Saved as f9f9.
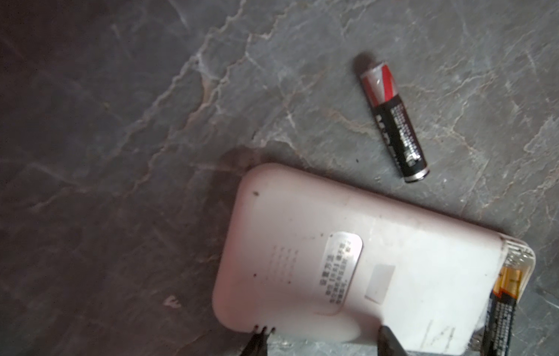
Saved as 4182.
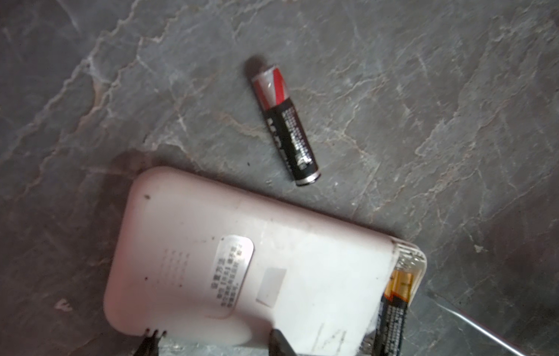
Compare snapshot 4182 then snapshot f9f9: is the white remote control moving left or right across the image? right
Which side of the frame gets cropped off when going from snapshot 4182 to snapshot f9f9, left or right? right
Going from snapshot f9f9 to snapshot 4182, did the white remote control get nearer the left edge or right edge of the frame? left edge
